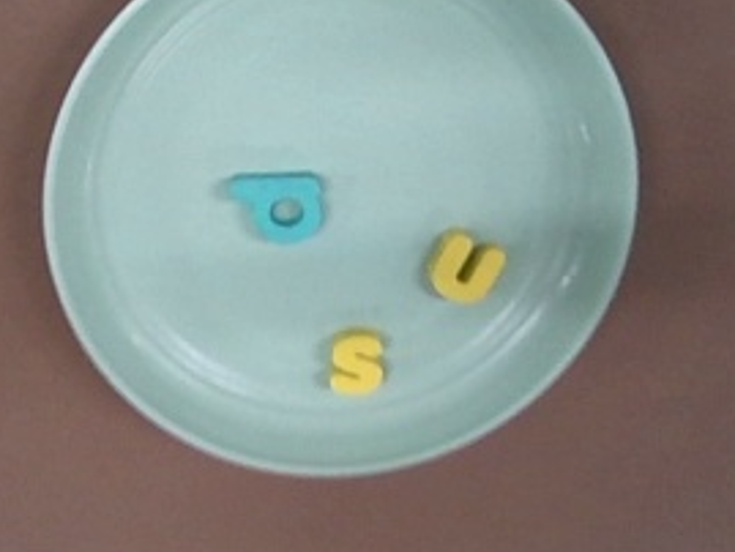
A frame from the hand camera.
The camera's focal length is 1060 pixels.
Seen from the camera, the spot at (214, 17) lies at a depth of 13 in.
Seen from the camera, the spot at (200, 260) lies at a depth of 15 in.
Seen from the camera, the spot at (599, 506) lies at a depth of 18 in.
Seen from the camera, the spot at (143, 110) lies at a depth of 14 in.
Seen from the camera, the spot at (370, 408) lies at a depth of 16 in.
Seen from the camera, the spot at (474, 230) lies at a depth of 15 in.
